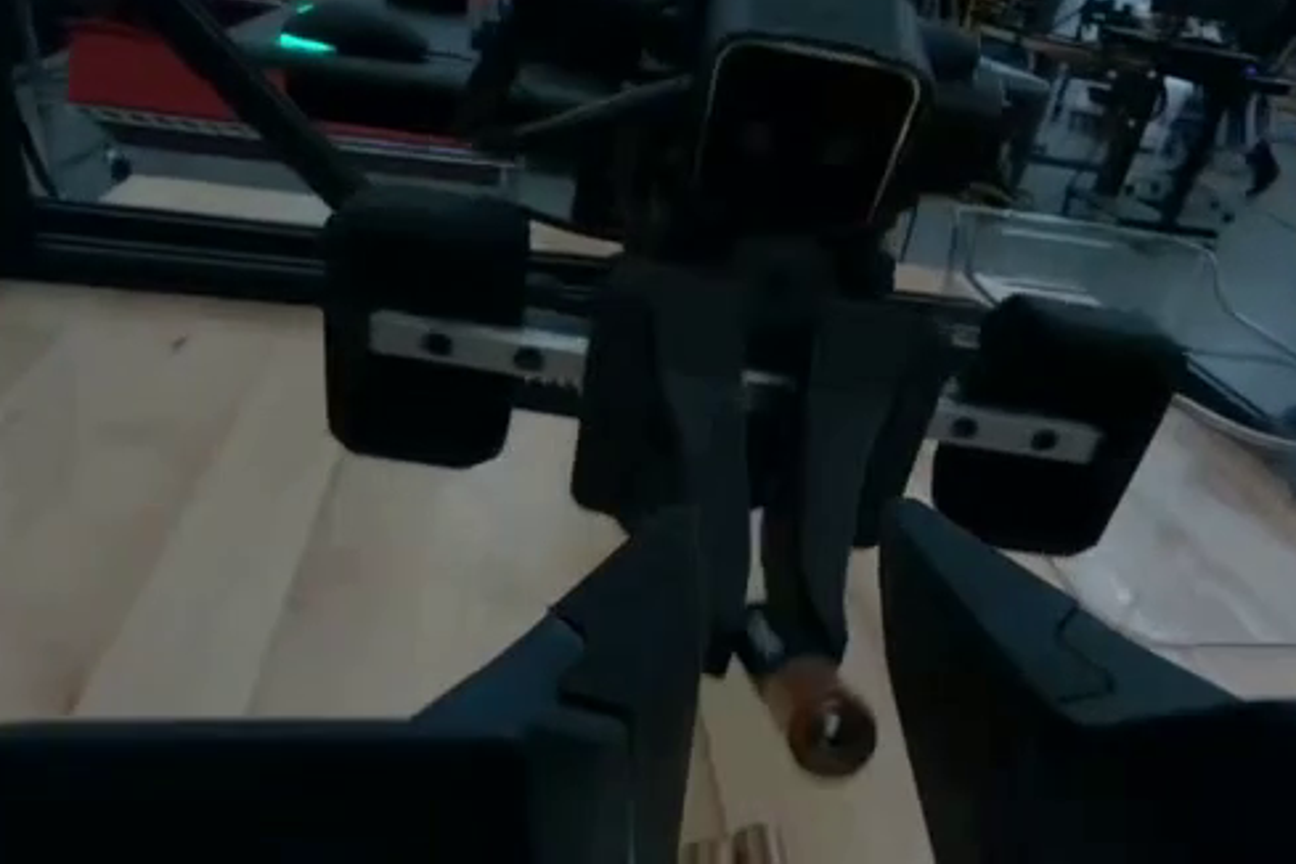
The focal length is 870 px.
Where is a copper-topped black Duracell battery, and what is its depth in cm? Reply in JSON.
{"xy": [822, 716], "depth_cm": 10.4}
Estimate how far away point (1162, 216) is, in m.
3.901
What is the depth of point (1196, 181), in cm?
388.0
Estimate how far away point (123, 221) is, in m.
0.483
